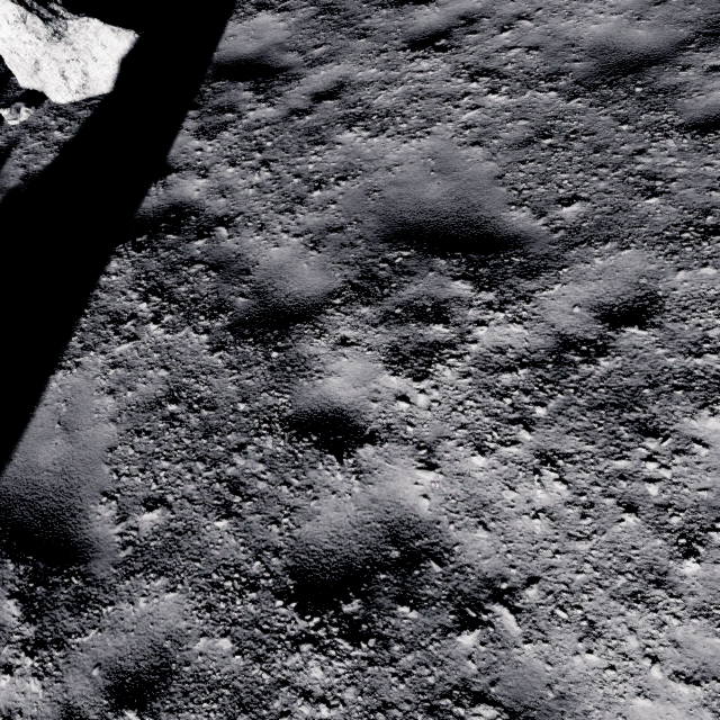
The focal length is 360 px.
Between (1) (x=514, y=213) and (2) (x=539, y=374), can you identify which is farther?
(1) (x=514, y=213)

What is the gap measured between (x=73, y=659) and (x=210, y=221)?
154 inches

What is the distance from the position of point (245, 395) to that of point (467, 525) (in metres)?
1.98

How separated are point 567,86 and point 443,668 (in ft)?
16.6

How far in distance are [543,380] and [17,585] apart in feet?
13.8

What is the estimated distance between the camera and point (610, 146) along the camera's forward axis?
3.18 metres

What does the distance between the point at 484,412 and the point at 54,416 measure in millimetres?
3720

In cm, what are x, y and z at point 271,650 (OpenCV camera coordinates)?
(-57, 187, 231)

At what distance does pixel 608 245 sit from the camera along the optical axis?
110 inches

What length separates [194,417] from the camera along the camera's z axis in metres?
3.04

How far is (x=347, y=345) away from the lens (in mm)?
3035

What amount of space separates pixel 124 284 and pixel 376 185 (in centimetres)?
280

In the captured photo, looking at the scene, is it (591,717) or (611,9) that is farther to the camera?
(611,9)

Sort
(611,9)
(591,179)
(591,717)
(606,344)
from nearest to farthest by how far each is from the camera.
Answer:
(591,717)
(606,344)
(591,179)
(611,9)

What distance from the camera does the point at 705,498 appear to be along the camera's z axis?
6.98 ft

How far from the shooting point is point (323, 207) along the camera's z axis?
369cm

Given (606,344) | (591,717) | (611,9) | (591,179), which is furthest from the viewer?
(611,9)

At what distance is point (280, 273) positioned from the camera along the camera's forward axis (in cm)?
347

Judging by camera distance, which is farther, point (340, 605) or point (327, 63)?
point (327, 63)

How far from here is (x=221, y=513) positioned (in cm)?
270

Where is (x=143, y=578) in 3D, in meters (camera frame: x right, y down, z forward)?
(-1.56, 1.58, 2.60)

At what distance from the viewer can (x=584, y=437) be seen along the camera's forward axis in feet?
7.83

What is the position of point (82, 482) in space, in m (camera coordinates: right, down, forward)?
(-2.29, 1.01, 2.97)
